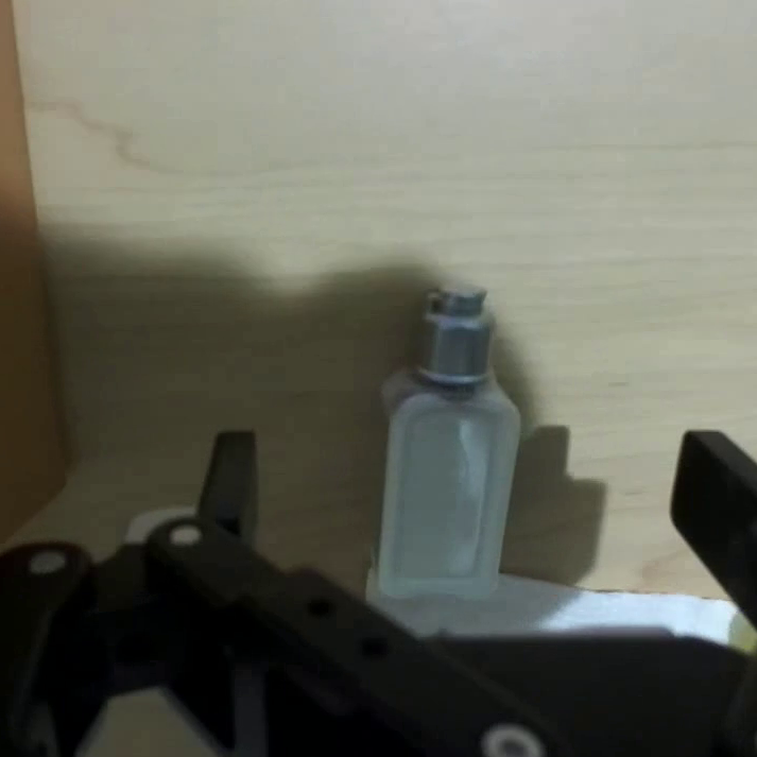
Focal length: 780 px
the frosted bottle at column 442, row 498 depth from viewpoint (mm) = 185
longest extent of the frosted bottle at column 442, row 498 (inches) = 3.0
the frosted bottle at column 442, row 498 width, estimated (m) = 0.031
